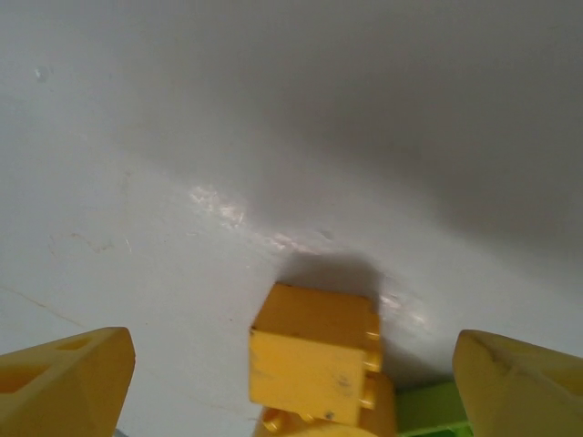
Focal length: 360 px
The loose orange brick at column 314, row 350 — depth? Answer in a sentence.
It's about 114 millimetres away.

How far does the green brick at column 428, row 411 lie from the point of view of this shot? Tell me briefly.
About 131 millimetres from the camera.

How far is pixel column 171, row 170 from where the picture was taken? Answer in a sentence.
It's roughly 139 millimetres from the lens.

